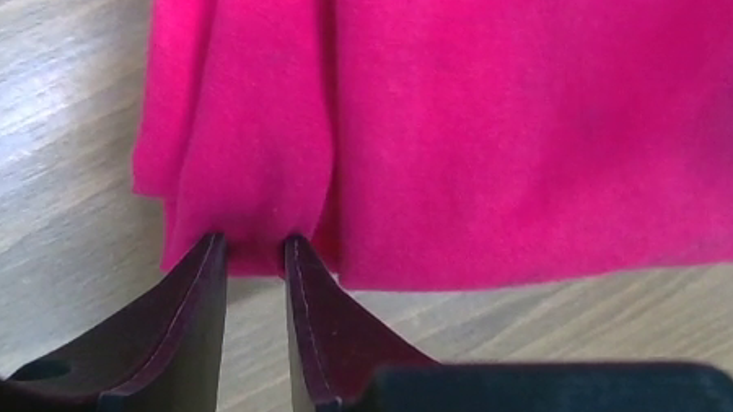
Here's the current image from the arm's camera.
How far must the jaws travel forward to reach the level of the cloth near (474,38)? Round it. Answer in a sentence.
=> The cloth is 3 centimeters ahead.
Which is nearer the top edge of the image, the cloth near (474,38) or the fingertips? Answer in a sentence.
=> The cloth near (474,38) is closer to the top edge than the fingertips.
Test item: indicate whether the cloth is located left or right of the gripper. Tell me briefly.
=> Looks like right.
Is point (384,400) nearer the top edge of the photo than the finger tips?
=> No.
